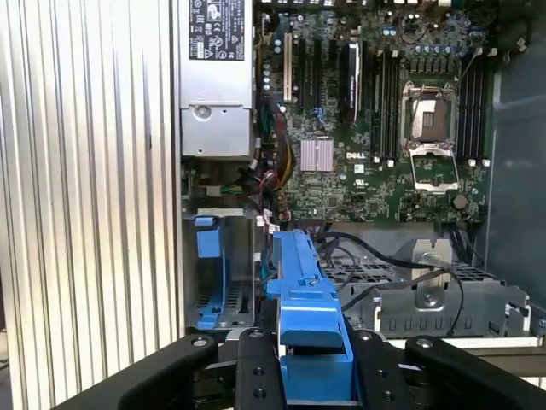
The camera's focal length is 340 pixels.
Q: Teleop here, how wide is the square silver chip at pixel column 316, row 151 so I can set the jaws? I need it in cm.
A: The square silver chip at pixel column 316, row 151 is approximately 4.5 centimeters in width.
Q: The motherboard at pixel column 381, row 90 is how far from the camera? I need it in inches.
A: Looking through the camera, the motherboard at pixel column 381, row 90 is about 17.8 inches away.
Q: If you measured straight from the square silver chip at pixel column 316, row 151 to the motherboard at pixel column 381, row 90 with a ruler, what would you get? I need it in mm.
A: From the square silver chip at pixel column 316, row 151 to the motherboard at pixel column 381, row 90 it is 122 millimeters.
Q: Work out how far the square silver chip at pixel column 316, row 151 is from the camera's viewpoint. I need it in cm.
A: From the viewpoint of this photo, the square silver chip at pixel column 316, row 151 is 45.7 centimeters away.
